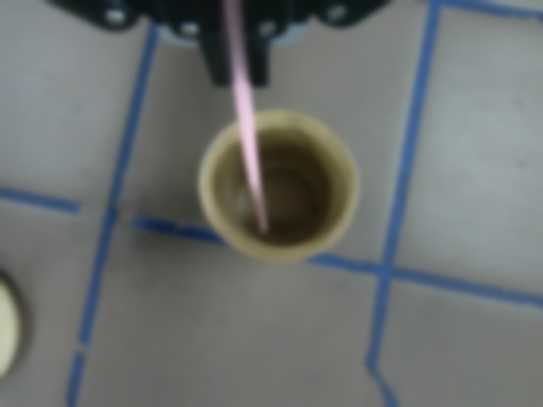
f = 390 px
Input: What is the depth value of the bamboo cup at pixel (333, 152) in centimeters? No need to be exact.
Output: 22
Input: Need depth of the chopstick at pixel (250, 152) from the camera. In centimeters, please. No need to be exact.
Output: 20
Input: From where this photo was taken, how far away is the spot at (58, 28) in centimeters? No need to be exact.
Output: 35
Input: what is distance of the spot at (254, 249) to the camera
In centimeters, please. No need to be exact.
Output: 21
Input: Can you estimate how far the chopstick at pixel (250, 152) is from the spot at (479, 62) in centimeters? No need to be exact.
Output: 25
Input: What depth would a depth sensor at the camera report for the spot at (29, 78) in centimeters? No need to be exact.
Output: 35
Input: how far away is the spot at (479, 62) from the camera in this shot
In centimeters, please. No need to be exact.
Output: 33
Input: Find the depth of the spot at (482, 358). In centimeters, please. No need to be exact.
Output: 32
